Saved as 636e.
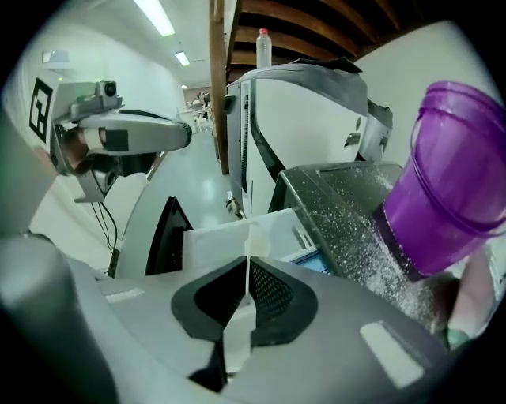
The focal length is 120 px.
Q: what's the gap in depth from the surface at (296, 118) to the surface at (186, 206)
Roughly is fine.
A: Approx. 1.0 m
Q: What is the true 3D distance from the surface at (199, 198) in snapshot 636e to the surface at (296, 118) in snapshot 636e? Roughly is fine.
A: Approx. 1.4 m
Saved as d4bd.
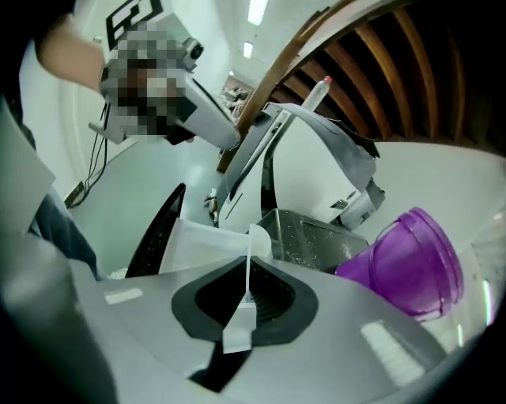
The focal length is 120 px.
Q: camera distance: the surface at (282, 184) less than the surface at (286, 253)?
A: No
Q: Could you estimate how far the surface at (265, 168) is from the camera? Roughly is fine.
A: Approx. 0.5 m
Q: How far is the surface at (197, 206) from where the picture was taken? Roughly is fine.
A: Approx. 1.2 m
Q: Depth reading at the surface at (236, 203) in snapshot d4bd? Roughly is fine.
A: Approx. 0.7 m
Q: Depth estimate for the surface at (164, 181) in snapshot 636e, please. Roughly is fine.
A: Approx. 1.7 m
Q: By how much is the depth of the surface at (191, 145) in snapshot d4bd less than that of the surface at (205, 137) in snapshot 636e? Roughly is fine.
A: 1.2 m
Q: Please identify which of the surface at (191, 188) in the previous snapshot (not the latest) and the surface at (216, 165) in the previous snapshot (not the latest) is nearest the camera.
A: The surface at (191, 188) in the previous snapshot (not the latest)
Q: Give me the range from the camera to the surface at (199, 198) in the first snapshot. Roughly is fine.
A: Approx. 1.4 m
